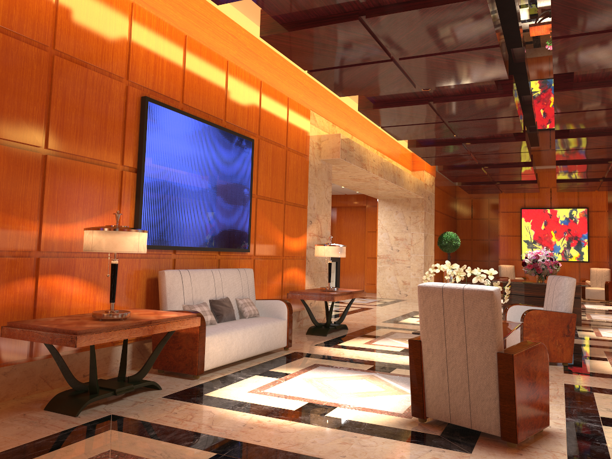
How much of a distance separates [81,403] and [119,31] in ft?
10.4

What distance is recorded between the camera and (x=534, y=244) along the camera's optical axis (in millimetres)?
17345

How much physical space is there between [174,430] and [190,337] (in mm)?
1372

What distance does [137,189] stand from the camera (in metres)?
4.98

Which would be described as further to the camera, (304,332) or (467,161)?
(467,161)

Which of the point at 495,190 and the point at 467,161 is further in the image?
the point at 495,190

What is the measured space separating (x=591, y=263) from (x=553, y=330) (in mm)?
12580

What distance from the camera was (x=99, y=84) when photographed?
4.60 meters

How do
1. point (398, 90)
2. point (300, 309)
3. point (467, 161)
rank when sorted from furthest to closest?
point (467, 161) > point (300, 309) > point (398, 90)

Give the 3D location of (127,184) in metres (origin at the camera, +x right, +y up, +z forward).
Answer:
(-1.65, 0.22, 4.89)

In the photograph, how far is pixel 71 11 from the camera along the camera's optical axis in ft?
14.2

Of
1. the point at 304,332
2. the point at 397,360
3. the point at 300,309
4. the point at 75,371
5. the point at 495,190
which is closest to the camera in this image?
the point at 75,371

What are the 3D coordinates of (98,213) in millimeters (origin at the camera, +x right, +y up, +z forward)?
(-1791, -46, 4580)

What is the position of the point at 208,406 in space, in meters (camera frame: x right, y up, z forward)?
(-0.71, -1.44, 3.86)

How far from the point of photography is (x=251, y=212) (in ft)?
22.5

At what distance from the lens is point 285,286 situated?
7.70m

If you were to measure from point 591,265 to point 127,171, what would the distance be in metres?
16.0

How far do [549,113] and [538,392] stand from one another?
891cm

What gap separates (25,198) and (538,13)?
604cm

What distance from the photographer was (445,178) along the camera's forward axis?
18.9 metres

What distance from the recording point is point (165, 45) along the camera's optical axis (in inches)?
212

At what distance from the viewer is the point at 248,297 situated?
6154 millimetres

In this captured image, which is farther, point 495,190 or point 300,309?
point 495,190
